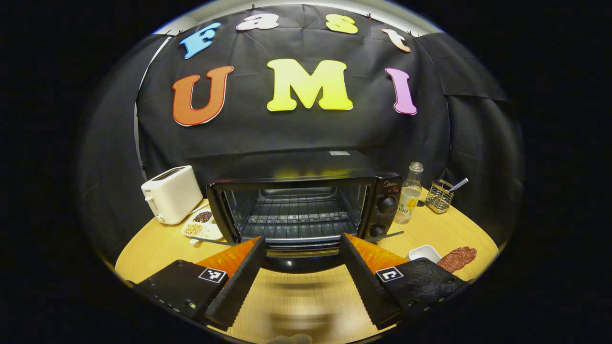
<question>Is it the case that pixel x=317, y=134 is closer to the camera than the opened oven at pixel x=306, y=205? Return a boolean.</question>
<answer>False</answer>
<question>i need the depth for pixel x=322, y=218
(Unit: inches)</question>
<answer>12.9 in.</answer>
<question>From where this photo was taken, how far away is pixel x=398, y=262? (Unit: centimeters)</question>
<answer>7.7 cm.</answer>
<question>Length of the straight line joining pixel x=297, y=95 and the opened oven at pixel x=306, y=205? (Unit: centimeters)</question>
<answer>44.0 cm.</answer>
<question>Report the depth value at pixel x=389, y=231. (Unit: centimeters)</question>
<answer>31.2 cm.</answer>
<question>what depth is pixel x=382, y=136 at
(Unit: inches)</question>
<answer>22.0 in.</answer>
